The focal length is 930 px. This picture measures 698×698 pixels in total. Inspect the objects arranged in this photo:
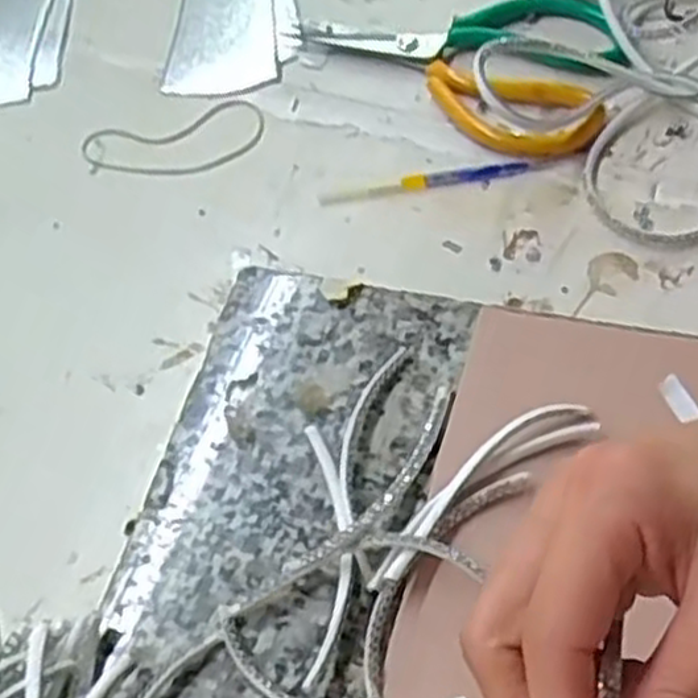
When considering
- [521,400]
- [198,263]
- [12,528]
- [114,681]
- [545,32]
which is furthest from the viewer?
[545,32]

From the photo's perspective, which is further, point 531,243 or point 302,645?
point 531,243

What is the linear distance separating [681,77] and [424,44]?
147mm

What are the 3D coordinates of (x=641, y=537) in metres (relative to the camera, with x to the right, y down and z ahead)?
(0.070, 0.045, 0.213)

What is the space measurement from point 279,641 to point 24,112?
0.369 meters

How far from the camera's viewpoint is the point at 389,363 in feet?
1.390

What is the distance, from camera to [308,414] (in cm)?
41.7

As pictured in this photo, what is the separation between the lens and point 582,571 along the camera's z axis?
21.1 cm

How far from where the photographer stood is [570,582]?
0.689 feet

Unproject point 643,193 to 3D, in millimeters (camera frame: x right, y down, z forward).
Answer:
(155, -81, 488)

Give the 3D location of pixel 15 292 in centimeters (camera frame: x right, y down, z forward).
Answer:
(-16.8, -2.5, 51.6)

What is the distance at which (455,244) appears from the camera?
19.17 inches

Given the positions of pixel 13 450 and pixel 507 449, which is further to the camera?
pixel 13 450

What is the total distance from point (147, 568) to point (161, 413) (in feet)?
0.306

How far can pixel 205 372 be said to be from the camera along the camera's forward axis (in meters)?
0.441

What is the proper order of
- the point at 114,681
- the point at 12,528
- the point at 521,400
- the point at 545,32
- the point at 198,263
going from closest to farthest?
the point at 114,681 < the point at 521,400 < the point at 12,528 < the point at 198,263 < the point at 545,32

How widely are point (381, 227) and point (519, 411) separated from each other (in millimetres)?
148

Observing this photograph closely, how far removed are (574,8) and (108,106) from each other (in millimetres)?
272

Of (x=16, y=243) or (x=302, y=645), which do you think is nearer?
(x=302, y=645)

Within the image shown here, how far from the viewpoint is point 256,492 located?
40.3 centimetres

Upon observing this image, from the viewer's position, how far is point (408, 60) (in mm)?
558

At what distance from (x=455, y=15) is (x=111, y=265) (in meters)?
0.245

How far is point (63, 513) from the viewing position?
1.459 feet
